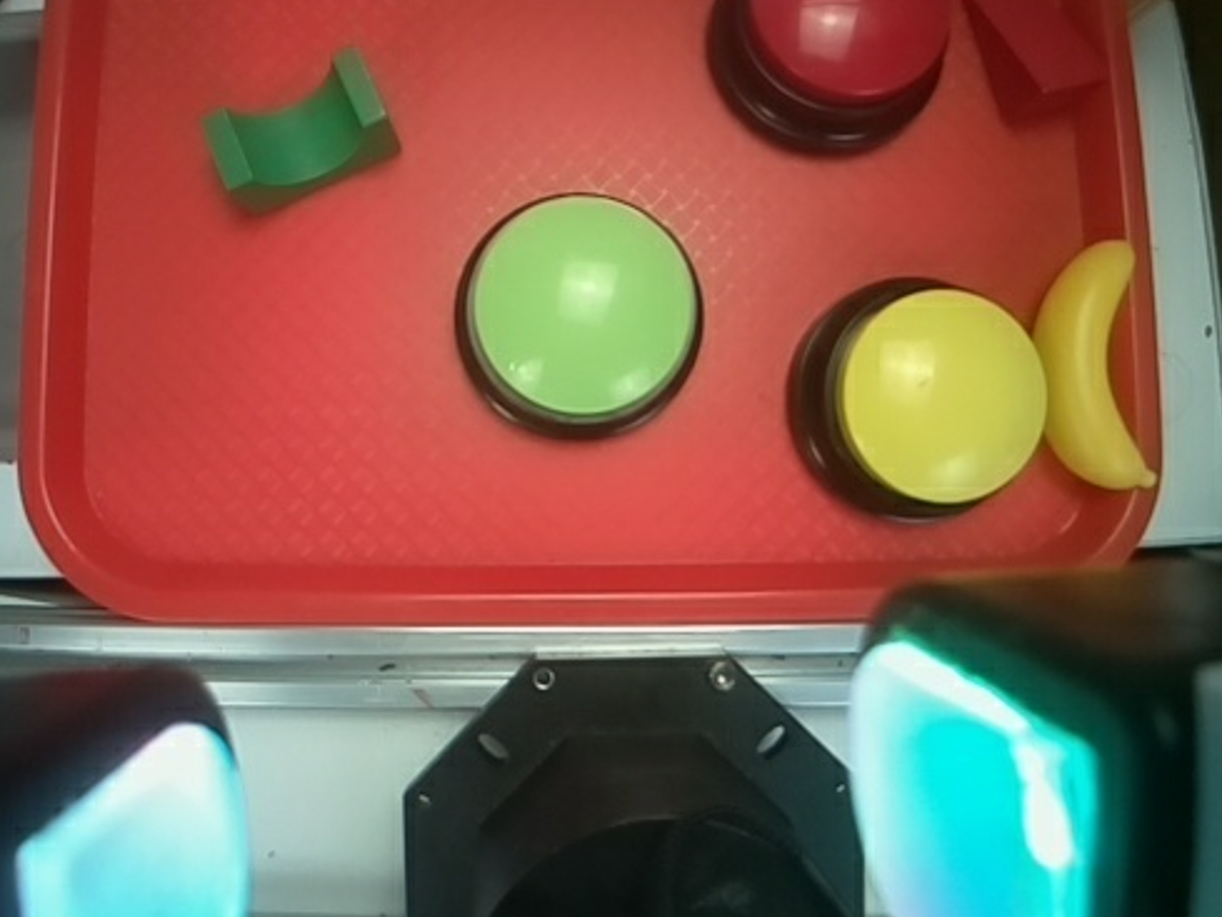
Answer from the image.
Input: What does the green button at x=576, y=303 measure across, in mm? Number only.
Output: 80
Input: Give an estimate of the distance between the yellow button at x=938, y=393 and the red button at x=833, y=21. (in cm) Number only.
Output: 13.2
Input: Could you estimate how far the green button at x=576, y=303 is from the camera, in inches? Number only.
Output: 10.7
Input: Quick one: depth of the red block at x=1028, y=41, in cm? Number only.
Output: 29.4
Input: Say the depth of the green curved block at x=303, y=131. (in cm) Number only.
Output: 30.2
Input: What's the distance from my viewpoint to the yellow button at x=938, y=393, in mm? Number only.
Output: 269
